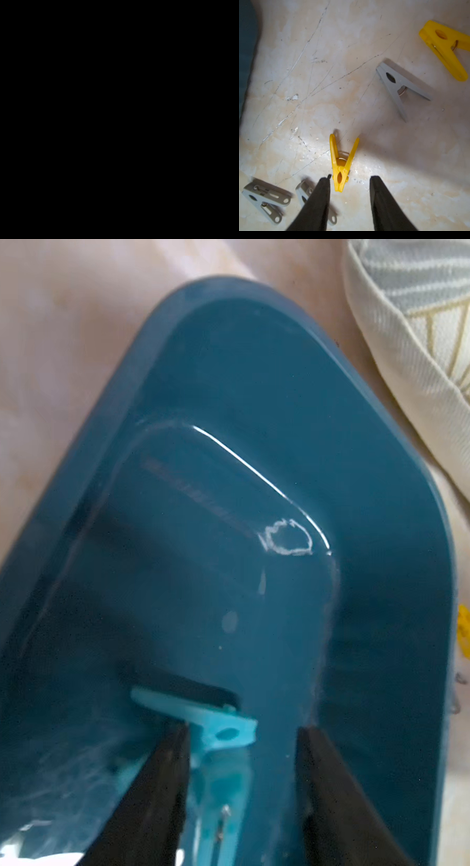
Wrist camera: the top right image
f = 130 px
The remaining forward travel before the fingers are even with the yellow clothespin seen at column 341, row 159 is 40 mm.
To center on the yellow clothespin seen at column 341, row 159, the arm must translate left.
